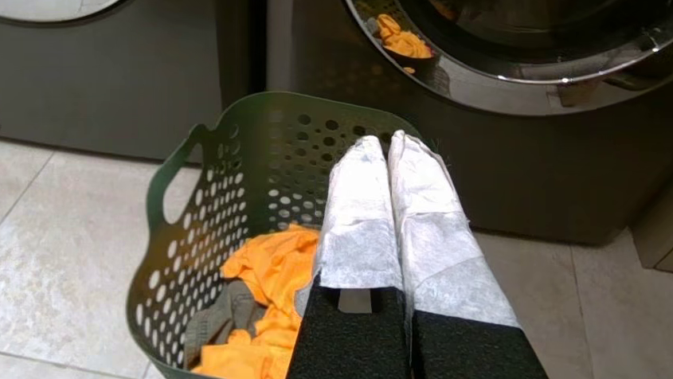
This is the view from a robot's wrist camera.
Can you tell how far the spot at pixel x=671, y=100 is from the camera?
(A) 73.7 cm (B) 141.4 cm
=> (A)
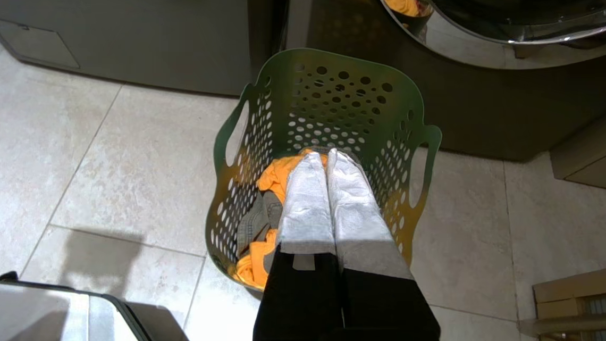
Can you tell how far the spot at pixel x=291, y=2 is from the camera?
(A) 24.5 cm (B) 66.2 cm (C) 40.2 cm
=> (B)
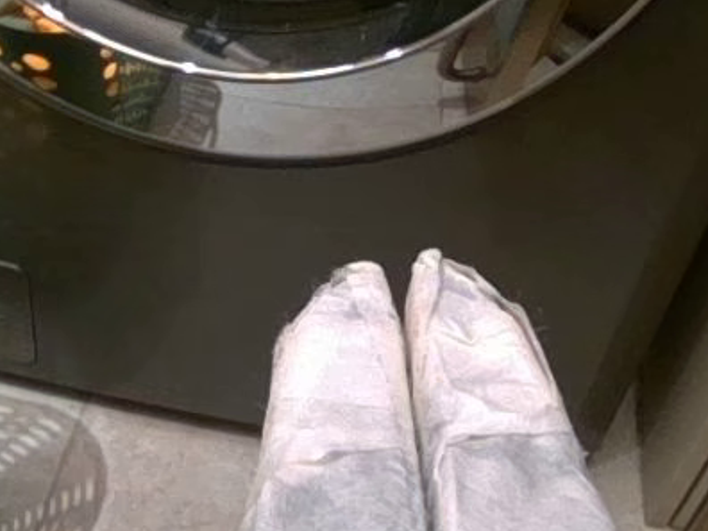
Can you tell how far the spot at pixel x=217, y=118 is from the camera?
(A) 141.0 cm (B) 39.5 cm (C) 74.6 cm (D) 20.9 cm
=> (C)
